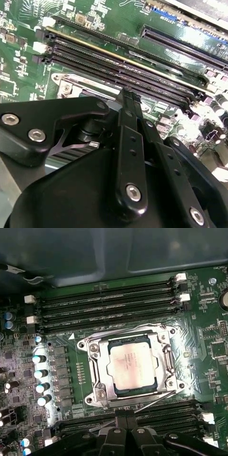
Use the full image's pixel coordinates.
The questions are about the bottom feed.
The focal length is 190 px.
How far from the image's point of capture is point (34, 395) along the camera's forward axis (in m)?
0.187

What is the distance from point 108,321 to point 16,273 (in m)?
0.091

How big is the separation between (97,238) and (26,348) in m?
0.126

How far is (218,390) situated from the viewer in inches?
7.52

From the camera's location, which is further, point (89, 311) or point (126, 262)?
point (89, 311)

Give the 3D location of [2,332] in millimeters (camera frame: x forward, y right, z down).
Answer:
(191, -115, -9)

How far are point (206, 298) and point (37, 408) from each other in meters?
0.207

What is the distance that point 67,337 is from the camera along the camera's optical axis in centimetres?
19.2

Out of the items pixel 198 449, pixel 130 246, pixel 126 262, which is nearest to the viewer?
pixel 198 449

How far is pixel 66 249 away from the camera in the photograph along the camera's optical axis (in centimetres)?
13.9

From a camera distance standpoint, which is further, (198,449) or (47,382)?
(47,382)

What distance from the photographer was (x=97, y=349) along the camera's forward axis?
7.31 inches

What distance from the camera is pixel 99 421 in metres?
0.184

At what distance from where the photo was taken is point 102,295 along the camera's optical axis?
0.192 m

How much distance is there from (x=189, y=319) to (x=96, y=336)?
0.098 m

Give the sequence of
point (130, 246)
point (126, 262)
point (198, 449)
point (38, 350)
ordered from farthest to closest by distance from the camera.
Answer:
point (38, 350) > point (126, 262) > point (130, 246) > point (198, 449)

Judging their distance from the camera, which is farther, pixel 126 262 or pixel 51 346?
pixel 51 346

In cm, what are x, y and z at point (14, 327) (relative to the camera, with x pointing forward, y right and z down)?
(19.0, -10.0, -1.4)

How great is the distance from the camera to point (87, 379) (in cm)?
18.9

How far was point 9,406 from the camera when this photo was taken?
186mm

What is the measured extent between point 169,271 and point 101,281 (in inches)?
2.81

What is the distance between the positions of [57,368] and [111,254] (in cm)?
11.5

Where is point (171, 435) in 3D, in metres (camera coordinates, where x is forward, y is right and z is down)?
(0.107, 0.033, 0.053)
